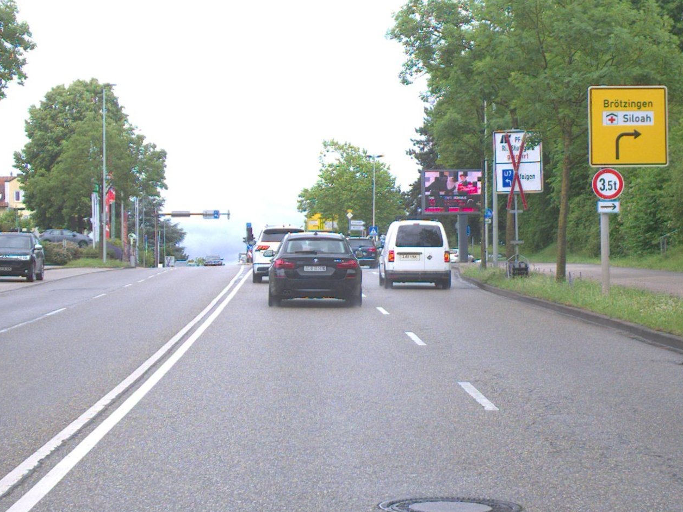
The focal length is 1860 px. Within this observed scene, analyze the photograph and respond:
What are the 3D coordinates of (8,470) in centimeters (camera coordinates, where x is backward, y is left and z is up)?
(-1167, 208, -134)

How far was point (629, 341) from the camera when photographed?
82.5 ft

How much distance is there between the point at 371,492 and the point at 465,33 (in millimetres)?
39426

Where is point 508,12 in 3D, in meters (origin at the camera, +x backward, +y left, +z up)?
(-40.60, -3.63, 5.27)

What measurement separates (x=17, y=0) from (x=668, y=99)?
13.8m

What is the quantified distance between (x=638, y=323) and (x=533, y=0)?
1318 centimetres

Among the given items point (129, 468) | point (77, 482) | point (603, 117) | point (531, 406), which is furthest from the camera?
point (603, 117)

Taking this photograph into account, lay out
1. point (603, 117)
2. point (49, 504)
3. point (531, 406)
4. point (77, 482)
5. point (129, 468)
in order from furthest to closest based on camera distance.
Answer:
point (603, 117), point (531, 406), point (129, 468), point (77, 482), point (49, 504)

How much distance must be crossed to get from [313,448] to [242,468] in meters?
1.31

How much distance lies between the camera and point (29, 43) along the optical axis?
4077 centimetres

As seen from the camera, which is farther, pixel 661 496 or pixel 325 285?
pixel 325 285

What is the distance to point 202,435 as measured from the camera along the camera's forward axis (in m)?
13.7

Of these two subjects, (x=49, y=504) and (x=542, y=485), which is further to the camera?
(x=542, y=485)

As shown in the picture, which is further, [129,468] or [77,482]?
[129,468]

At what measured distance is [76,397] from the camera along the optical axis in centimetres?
1688

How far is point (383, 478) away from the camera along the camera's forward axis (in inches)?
445

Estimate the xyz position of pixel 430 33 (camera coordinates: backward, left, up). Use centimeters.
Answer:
(-5115, -245, 607)

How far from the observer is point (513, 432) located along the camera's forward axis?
561 inches

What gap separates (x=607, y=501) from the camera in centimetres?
1048

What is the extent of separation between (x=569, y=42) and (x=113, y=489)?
32.9 m

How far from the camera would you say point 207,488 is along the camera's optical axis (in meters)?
10.9

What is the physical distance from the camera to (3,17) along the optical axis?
39.0 m

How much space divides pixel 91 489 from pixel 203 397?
5.90 m
